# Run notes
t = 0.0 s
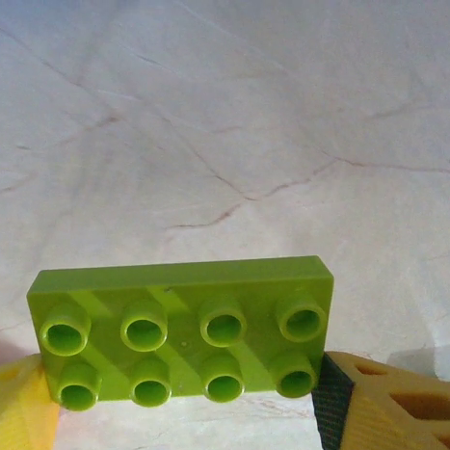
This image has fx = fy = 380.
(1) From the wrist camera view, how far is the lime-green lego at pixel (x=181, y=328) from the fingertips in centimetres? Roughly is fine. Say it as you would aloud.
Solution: two centimetres
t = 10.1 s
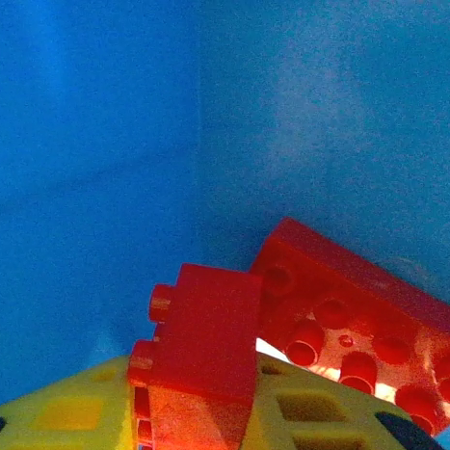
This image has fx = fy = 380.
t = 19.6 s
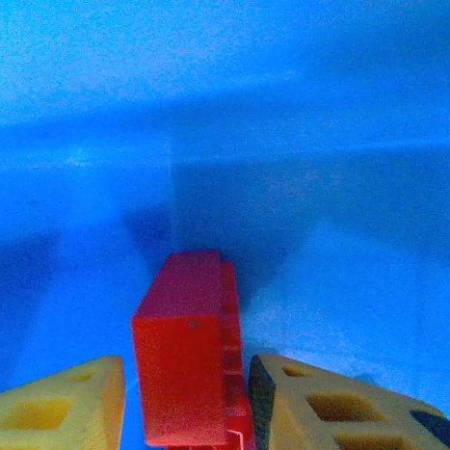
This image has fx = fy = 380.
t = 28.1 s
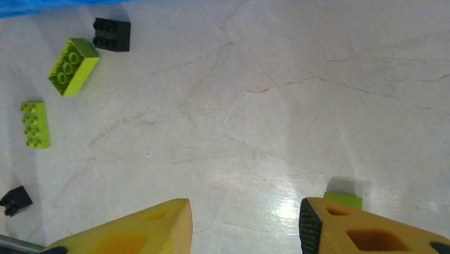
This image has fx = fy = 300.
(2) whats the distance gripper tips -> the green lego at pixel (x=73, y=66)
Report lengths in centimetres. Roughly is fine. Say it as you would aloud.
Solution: thirty-two centimetres
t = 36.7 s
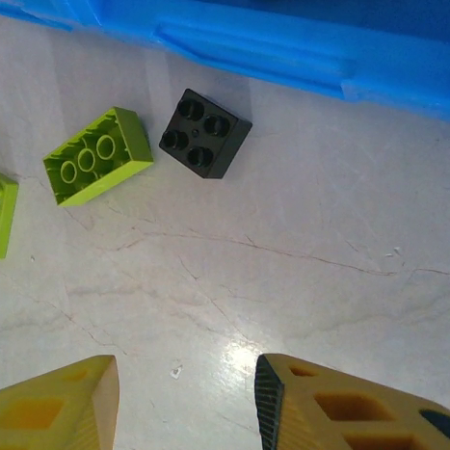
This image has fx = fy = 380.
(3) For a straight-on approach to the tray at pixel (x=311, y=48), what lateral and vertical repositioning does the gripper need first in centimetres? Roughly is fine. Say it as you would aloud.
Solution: four centimetres right and seven centimetres up
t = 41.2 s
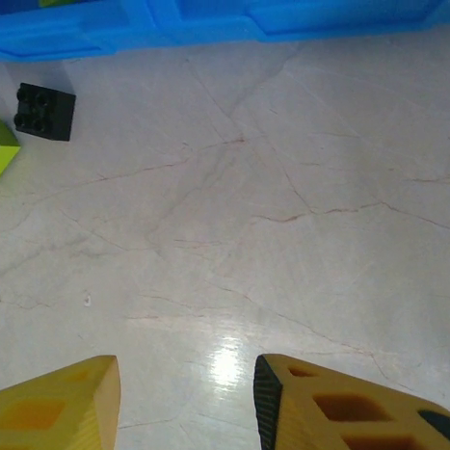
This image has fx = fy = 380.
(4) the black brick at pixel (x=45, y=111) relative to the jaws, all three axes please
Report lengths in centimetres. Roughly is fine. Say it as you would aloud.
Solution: nine centimetres left, four centimetres up and nineteen centimetres forward
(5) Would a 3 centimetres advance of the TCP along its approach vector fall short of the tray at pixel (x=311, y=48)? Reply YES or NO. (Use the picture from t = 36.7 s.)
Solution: YES
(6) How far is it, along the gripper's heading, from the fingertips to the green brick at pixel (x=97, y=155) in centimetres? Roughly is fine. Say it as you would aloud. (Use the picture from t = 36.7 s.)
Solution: fourteen centimetres
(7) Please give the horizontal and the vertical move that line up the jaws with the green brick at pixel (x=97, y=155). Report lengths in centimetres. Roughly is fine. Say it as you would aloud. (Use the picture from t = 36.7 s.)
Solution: five centimetres left and two centimetres up
